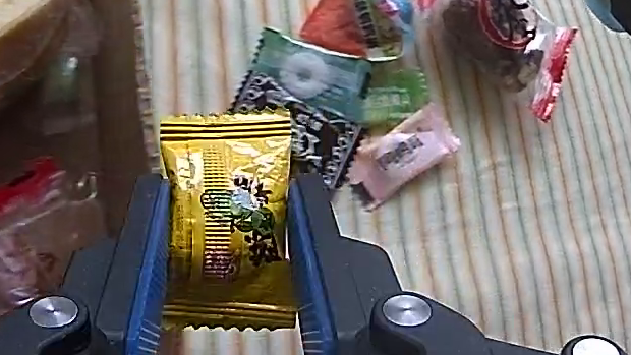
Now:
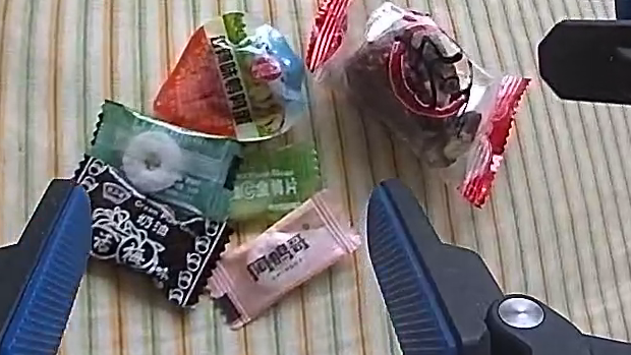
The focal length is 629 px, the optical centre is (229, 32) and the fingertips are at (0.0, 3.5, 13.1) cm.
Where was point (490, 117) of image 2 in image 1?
[549, 55]
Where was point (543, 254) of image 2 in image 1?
[593, 171]
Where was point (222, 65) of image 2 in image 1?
[356, 3]
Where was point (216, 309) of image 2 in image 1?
[354, 194]
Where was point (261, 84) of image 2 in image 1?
[385, 18]
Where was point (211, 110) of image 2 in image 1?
[347, 37]
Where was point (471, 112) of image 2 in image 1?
[536, 49]
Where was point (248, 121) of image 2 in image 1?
[376, 46]
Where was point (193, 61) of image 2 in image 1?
[331, 1]
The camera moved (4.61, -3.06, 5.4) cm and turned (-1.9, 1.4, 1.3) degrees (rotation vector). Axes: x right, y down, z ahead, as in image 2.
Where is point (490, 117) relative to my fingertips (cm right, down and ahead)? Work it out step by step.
Same point in image 1: (549, 55)
Lens distortion: noticeable, but triangulation still works here
Corrected for the turn = (549, 55) rotated by (1.9, -1.4, -1.3) degrees = (530, 27)
Parallax in y = 27 - 117 = -90 px
Pixels from centre = 27 - 32 = -5 px
Depth = (focal length * move down - pixels from centre * move ahead) / parallax = (629 * (-3.06) - (-5) * 5.4) / (-90) = (-1924.74 - (-27)) / (-90) = -1897.74 / (-90) = 21.1 cm
Right of the camera: about 9.3 cm
Down from the camera: about 3.1 cm
From the fingertips = (right, down, depth) - fingertips = (9.3, 3.1, 21.1) - (0.0, 3.5, 13.1) = (9.3, -0.4, 8.0) cm
If I closed now, would that point be between the fingertips? no
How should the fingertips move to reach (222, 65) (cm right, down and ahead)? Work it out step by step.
Same point in image 1: (356, 3)
Lens distortion: small
Corrected for the turn = (356, 3) rotated by (1.9, -1.4, -1.3) degrees = (339, -20)
Parallax in x = 339 - 222 = 117 px
Pixels from centre = 339 - 229 = 110 px
Depth = (focal length * move right - pixels from centre * move ahead) / parallax = (629 * 4.61 - 110 * 5.4) / 117 = (2899.69 - 594) / 117 = 2305.69 / 117 = 19.7 cm
Right of the camera = (x - centre x) * depth / focal length = (222 - 229) * 19.7 / 629 = -0.2 cm
Down from the camera = (y - centre y) * depth / focal length = (65 - 32) * 19.7 / 629 = 1.0 cm
From the fingertips = (right, down, depth) - fingertips = (-0.2, 1.0, 19.7) - (0.0, 3.5, 13.1) = (-0.2, -2.5, 6.6) cm
If I closed now, would that point be between the fingertips? no
